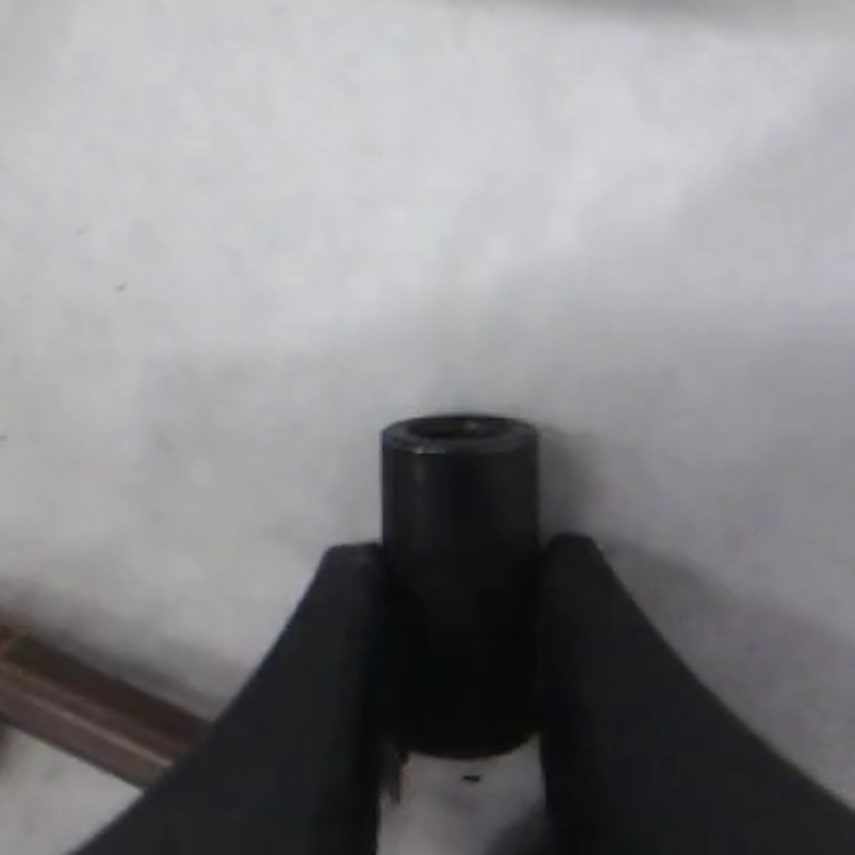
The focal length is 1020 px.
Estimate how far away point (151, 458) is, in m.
0.125
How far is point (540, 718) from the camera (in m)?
0.110
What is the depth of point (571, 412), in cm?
11.8
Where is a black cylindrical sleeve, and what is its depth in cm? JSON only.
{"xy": [460, 521], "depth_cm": 10.5}
